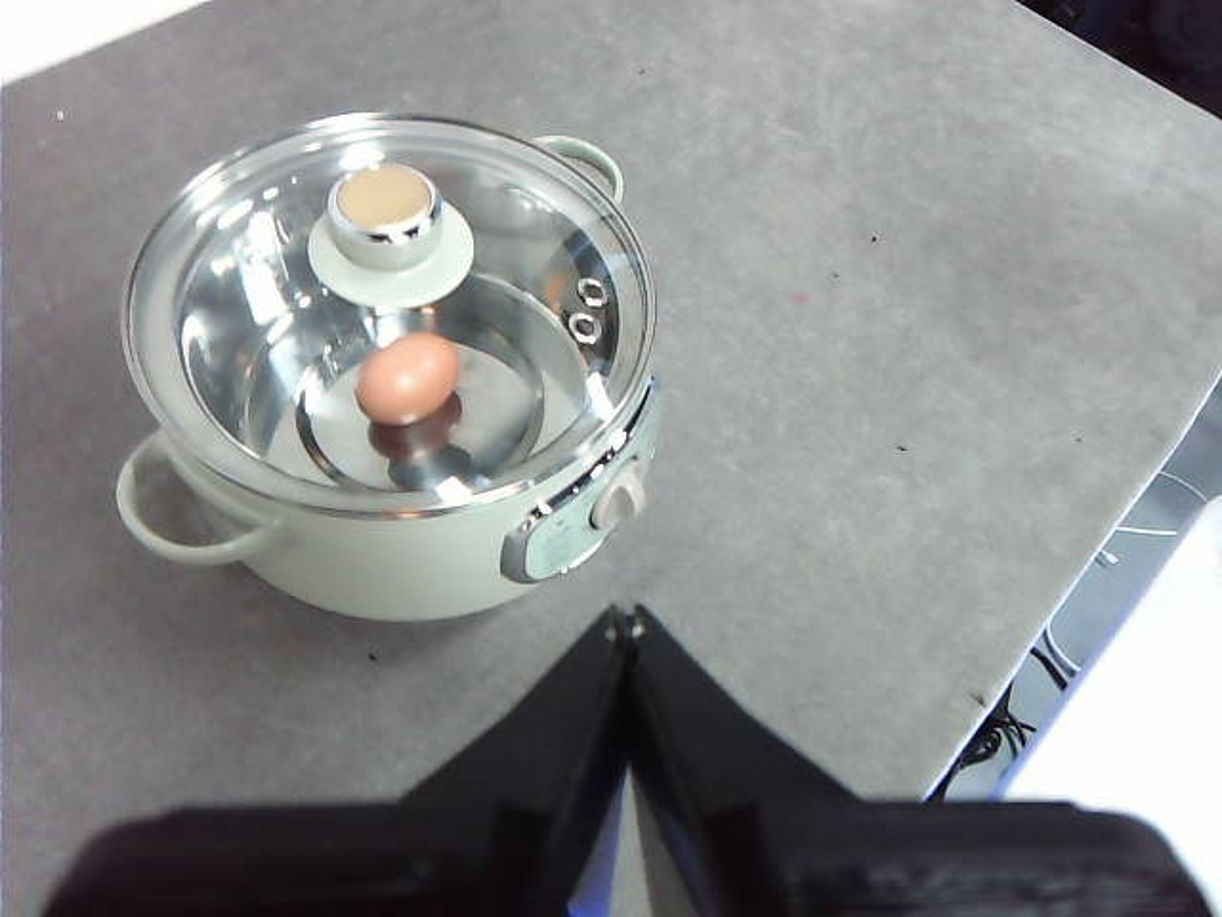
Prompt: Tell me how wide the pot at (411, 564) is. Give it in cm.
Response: about 23.1 centimeters

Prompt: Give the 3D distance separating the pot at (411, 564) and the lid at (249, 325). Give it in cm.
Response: about 15.7 centimeters

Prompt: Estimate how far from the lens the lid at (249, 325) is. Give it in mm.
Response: about 440 millimeters

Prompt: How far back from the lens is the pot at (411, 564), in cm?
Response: about 38.7 centimeters

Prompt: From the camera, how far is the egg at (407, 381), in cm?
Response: about 45.6 centimeters

